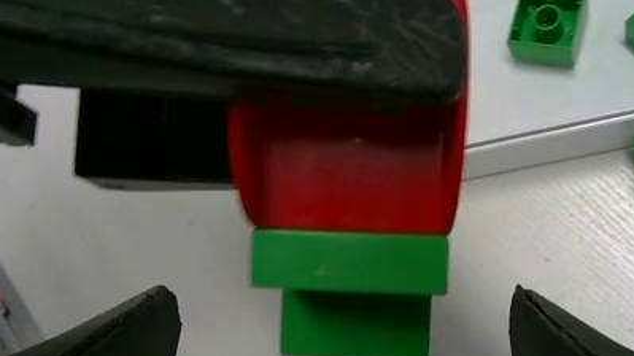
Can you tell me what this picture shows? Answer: A close-up from a gripper's camera shows a red, hollow-looking object above green blocks, with black parts around it and a pale surface below.
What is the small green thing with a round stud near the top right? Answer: A green toy building brick
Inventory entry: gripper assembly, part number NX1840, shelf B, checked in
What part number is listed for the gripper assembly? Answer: The part number listed is NX1840.
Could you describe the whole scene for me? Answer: A red, open-looking piece sits in the middle with green blocks just below it, and a dark bar crosses the top of the view. Black gripper fingers poke in at the bottom corners. The background is a pale surface with a raised white edge, and another green toy brick lies at the upper right.
